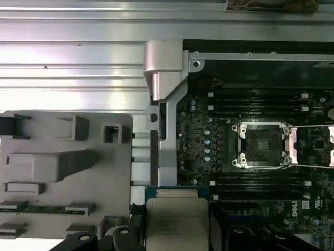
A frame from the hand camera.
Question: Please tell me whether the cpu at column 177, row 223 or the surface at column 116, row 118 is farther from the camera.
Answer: The surface at column 116, row 118 is the farther one.

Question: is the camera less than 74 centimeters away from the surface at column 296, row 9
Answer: Yes.

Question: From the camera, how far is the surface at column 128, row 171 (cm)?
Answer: About 35.9 centimeters from the camera.

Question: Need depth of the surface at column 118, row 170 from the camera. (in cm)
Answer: Somewhere near 35.8 centimeters.

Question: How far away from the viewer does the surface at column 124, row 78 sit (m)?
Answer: It's 0.375 meters away.

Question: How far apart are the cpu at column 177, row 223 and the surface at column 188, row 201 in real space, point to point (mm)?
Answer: It's about 16 millimeters.

